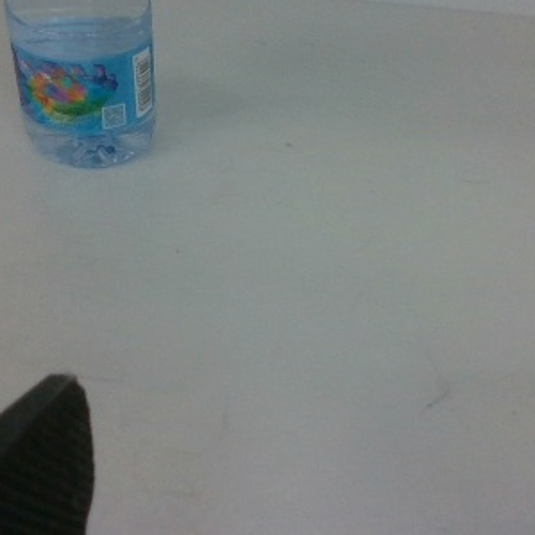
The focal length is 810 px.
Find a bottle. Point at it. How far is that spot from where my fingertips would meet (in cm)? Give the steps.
Where the fingertips would meet: pixel (335, 426), depth ≈ 11.9 cm
Bottle: pixel (77, 0), depth ≈ 35.6 cm
Forward = object depth - fingertip depth = 35.6 - 11.9 = 23.7 cm
Right of the fingertips ≈ -10.0 cm
Down from the fingertips ≈ -12.4 cm
Total distance = √(forward² + right² + down²) = √(23.7² + (-10.0)² + (-12.4)²) = 28.6 cm
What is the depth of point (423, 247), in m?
0.375
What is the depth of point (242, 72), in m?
0.498
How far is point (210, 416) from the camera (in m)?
0.288
